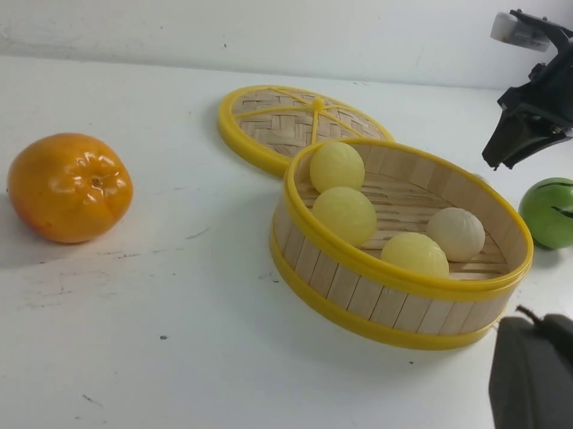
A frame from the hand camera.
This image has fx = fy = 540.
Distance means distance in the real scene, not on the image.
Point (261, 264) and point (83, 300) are 13.7 centimeters apart.
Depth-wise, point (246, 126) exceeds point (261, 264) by 15.8 centimeters.
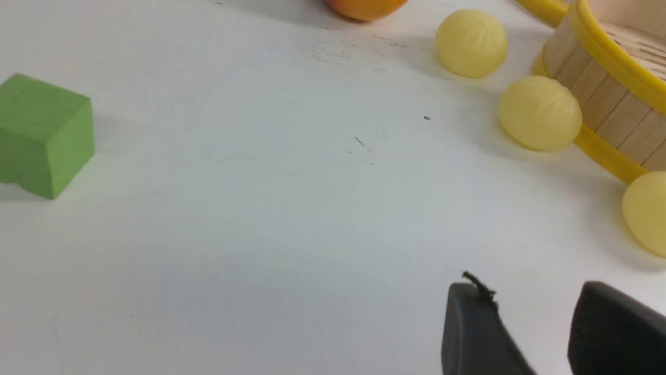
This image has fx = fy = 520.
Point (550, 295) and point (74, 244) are 22.3 centimeters apart.
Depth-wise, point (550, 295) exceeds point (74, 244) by 5.1 centimeters.
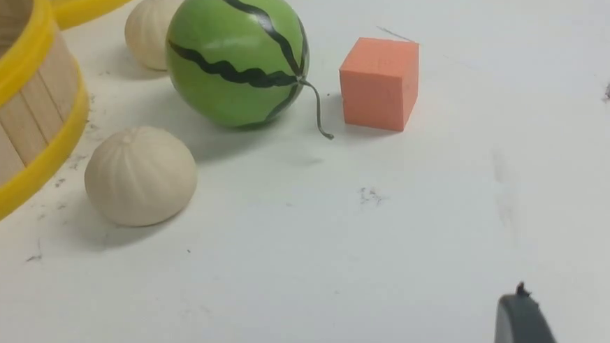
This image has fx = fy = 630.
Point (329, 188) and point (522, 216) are 9.4 centimeters apart.
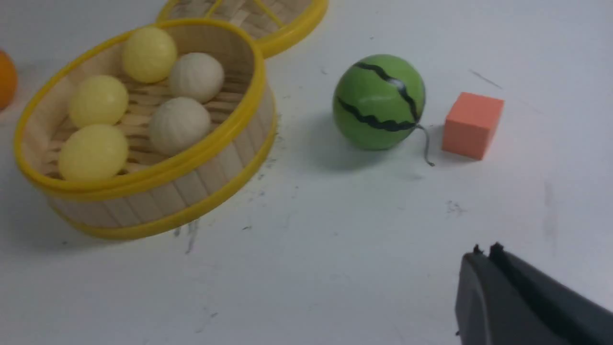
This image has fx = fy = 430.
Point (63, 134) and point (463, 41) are 41.4 centimeters apart.
